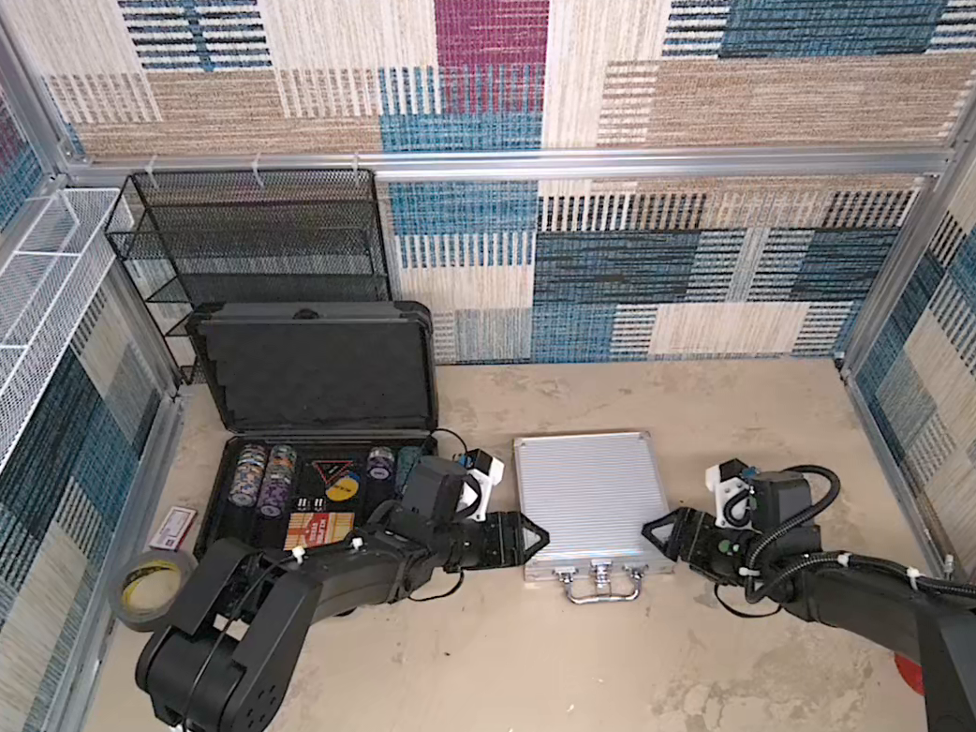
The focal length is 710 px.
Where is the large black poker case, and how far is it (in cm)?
(321, 412), 106.9 cm
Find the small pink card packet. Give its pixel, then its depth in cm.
(175, 524), 102.7 cm
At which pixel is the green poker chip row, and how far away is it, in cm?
(408, 464), 105.4 cm
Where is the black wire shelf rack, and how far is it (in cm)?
(184, 246), 107.6 cm
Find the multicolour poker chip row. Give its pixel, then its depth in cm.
(262, 472), 105.2 cm
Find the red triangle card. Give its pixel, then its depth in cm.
(330, 470), 107.5 cm
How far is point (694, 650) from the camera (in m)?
0.91
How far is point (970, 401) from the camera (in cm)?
97.1
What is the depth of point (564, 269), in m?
1.13
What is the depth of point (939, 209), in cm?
100.9
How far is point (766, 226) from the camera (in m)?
1.07
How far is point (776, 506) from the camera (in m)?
0.76
